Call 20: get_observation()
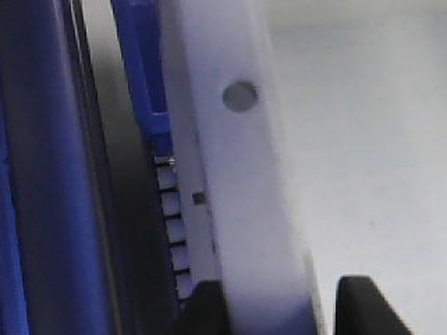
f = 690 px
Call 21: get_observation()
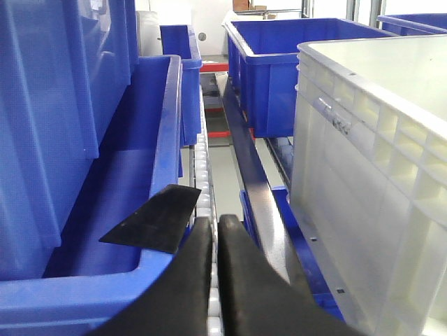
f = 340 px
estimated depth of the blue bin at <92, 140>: 313 mm
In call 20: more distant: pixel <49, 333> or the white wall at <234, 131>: pixel <49, 333>
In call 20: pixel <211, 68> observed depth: 113 mm
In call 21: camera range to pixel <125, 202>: 477 mm
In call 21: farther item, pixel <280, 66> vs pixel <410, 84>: pixel <280, 66>
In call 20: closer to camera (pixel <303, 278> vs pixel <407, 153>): pixel <303, 278>
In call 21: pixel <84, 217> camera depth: 456 mm
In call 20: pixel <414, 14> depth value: 354 mm
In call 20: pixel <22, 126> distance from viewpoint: 342 mm
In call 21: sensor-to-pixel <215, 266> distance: 111 mm
